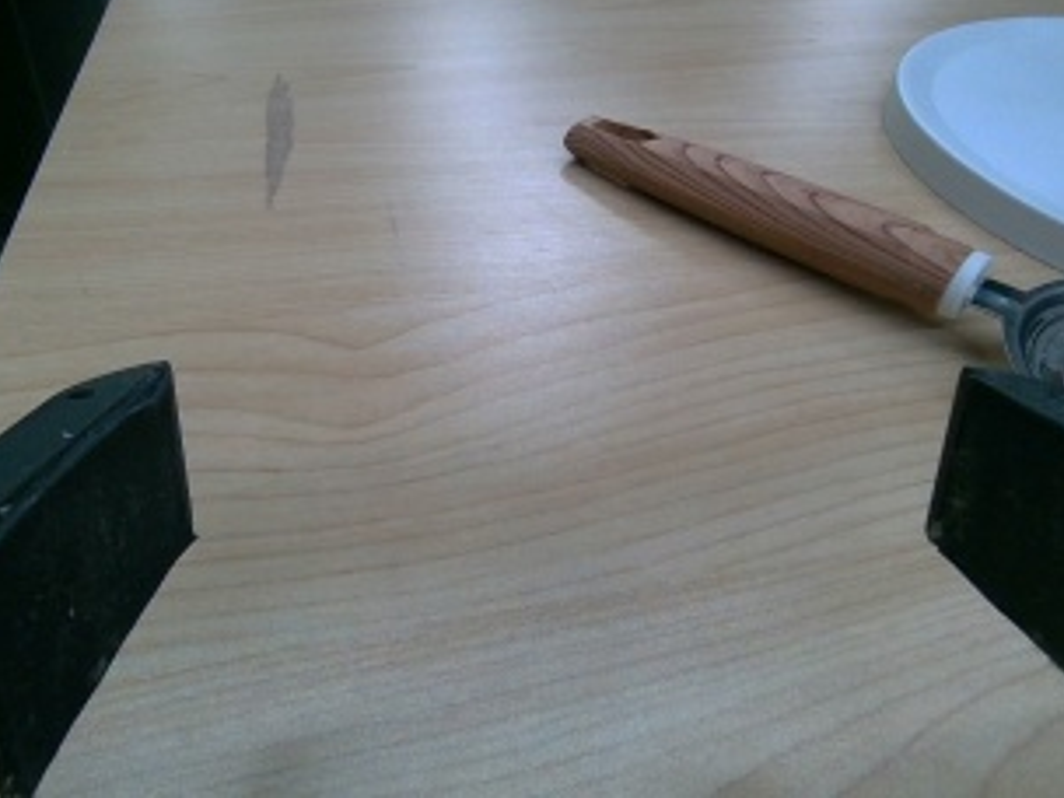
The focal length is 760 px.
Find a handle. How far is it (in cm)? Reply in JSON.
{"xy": [827, 229], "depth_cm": 19.1}
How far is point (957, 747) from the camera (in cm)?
11.7
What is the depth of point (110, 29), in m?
0.317
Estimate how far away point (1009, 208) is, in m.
0.214
